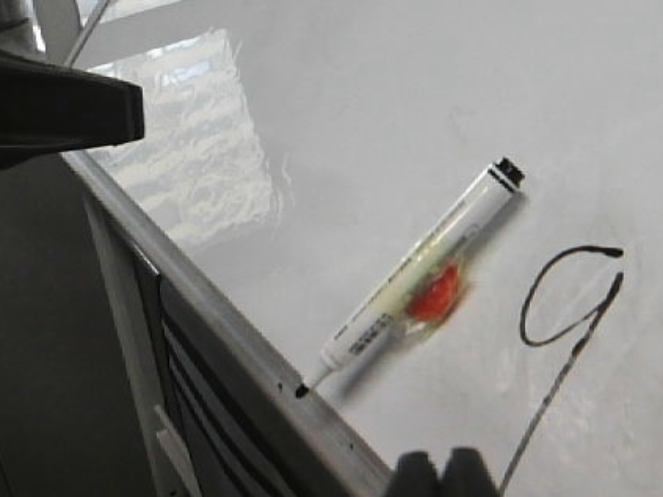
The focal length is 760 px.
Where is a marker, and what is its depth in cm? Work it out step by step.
Position in the image: (500, 179)
Endpoints: (347, 365), (522, 172)
Size in pixels = √((522 − 347)² + (365 − 172)²) = 261 px
Real size ≈ 11.1 cm
Distance from the camera = focal length × real size ÷ size in pixels = 760 × 11.1 ÷ 261 = 32.3 cm
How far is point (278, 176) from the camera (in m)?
0.455
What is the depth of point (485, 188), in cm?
31.5
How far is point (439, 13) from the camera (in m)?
0.408
